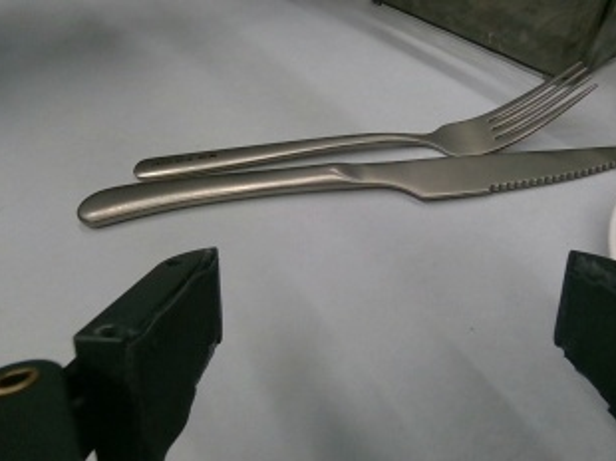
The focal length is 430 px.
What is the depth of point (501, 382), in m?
0.119
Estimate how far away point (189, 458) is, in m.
0.115
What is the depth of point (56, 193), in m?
0.188
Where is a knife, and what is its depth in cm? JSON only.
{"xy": [446, 177], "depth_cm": 16.6}
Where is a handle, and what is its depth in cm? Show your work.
Position in the image: (134, 201)
Opposite edges: (77, 211), (358, 169)
Apparent size = √((358 − 77)² + (211 − 169)²) = 284 px
Real size ≈ 11.5 cm
Distance = focal length × real size ÷ apparent size = 430 × 11.5 ÷ 284 = 17.4 cm
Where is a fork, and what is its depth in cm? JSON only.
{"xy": [481, 134], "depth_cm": 18.1}
